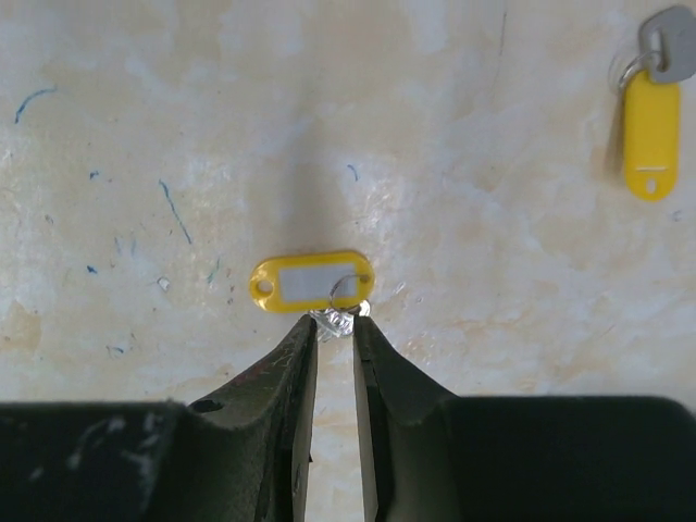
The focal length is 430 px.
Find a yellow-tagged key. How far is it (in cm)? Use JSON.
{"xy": [650, 116], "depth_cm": 15.6}
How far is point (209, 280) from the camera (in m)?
0.16
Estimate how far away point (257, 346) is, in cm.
17.5
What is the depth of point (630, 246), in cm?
18.1
